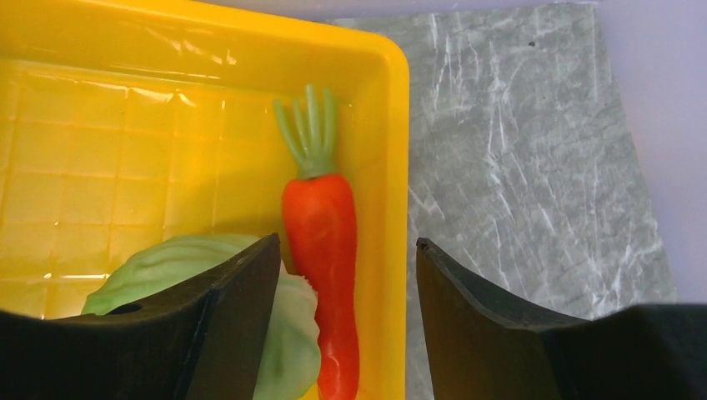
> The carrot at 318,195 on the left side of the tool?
yes
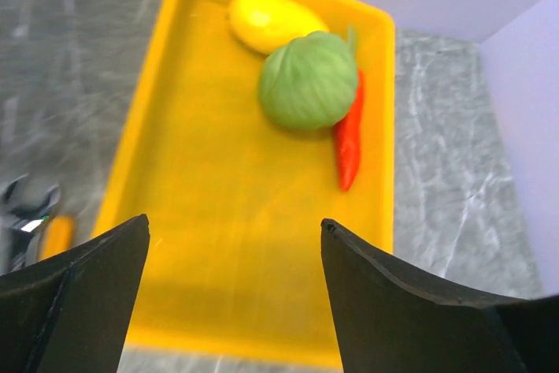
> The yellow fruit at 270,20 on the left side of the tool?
no
